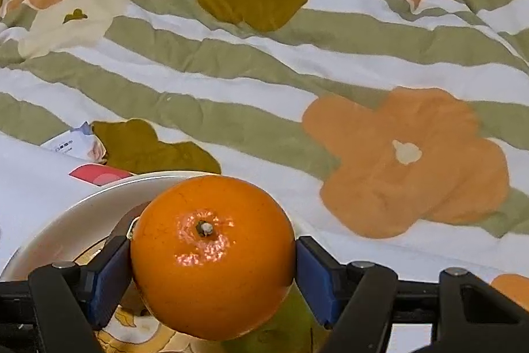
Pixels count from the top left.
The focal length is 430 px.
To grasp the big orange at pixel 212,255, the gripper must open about 2 in.
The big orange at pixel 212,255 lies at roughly 5 in from the camera.
